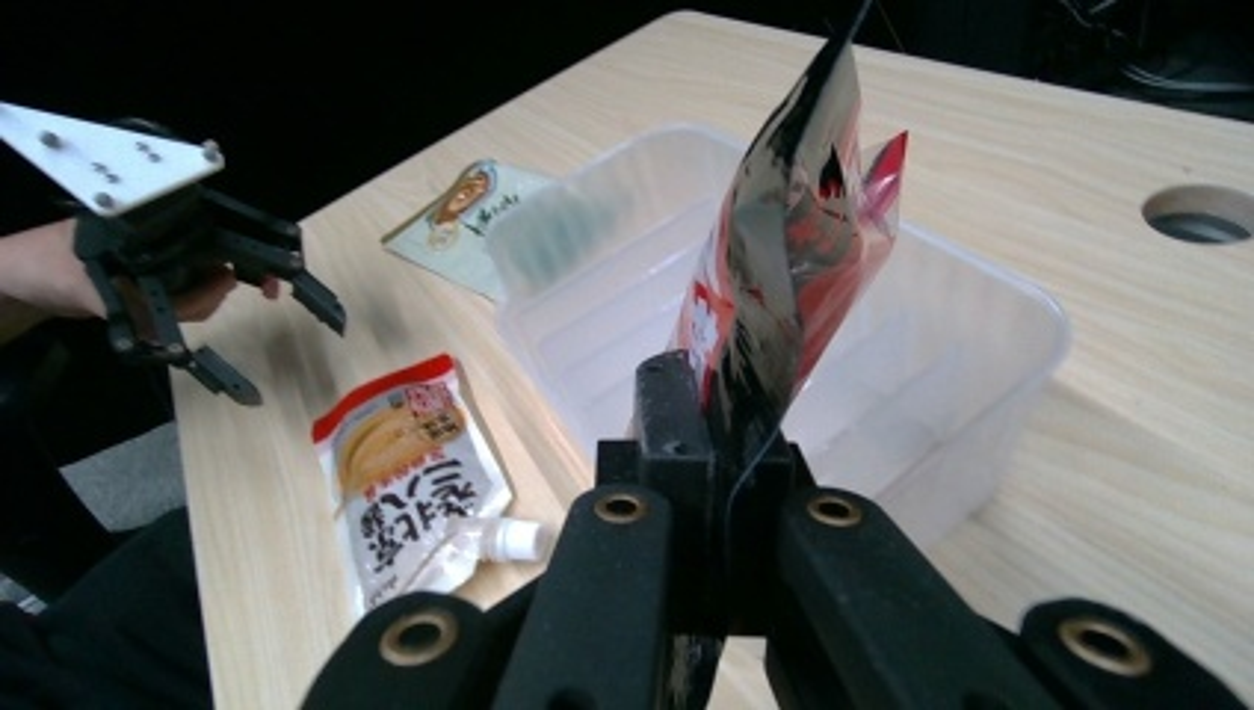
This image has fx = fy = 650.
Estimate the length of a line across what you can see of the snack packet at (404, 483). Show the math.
Actual size ≈ 9.0 cm
Endpoints: (336, 502), (495, 459)
Apparent size = sqrt((495 - 336)^2 + (502 - 459)^2) = 165 px
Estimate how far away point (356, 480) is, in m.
0.337
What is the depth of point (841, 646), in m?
0.056
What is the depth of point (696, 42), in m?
0.634
